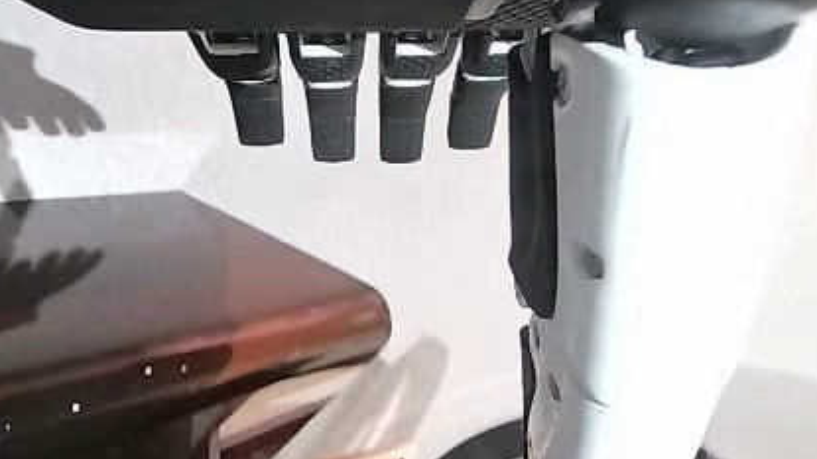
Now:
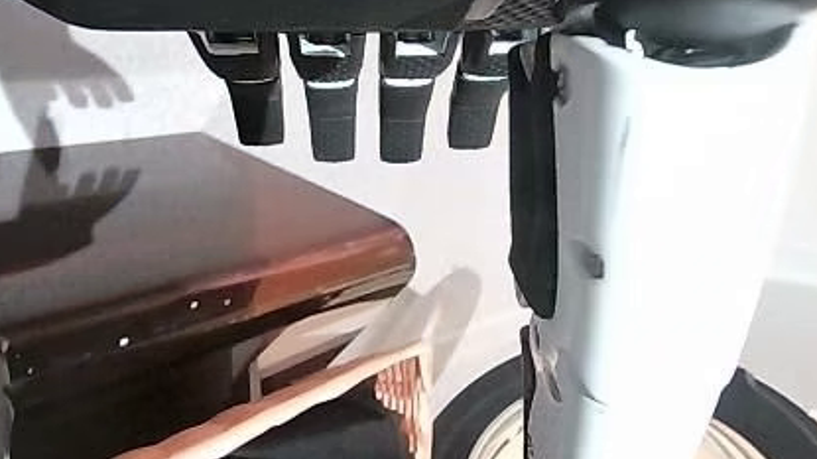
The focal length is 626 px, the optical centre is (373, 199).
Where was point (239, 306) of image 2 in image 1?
[209, 370]
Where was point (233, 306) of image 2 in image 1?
[203, 370]
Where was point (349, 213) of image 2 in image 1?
[323, 278]
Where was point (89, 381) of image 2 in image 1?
[55, 442]
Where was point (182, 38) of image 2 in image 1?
[165, 102]
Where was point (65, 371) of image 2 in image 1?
[32, 431]
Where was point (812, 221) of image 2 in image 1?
[767, 304]
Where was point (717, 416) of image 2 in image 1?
out of view
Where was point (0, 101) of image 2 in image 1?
out of view
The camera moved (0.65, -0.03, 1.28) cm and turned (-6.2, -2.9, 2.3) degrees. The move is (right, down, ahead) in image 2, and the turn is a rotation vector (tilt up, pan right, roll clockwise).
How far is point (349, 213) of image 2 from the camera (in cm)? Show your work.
Match in image 1: (323, 278)
Lens distortion: small
Corrected for the turn = (323, 278) rotated by (6.2, 2.9, -2.3) degrees = (357, 211)
Shift in x = 357 - 349 = 8 px, too small to triangulate
Depth by eye: about 47.4 cm
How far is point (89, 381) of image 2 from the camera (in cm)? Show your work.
Match in image 1: (55, 442)
Lens distortion: small
Corrected for the turn = (55, 442) rotated by (6.2, 2.9, -2.3) degrees = (112, 373)
Shift in x = 112 - 89 = 23 px
Pixels from centre = 112 - 373 = -261 px
Depth = (focal length * move right - pixels from centre * move ahead) / shift = (626 * 0.65 - (-261) * 1.28) / 23 = (406.9 - (-334.08)) / 23 = 740.98 / 23 = 32.2 cm
